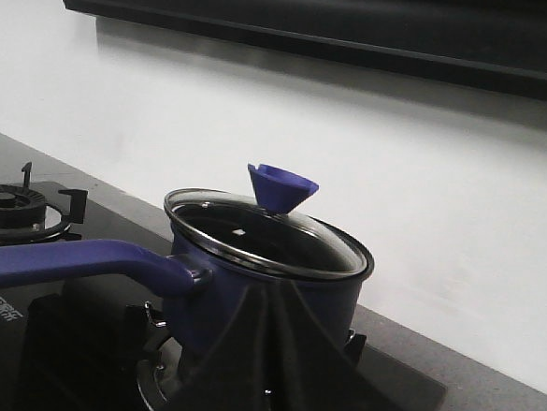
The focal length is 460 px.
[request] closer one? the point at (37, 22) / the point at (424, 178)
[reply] The point at (424, 178).
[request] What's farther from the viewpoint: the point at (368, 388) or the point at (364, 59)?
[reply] The point at (364, 59).
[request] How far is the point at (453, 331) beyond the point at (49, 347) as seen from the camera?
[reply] 6.9 inches.
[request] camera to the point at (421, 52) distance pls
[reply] 20.3 inches.
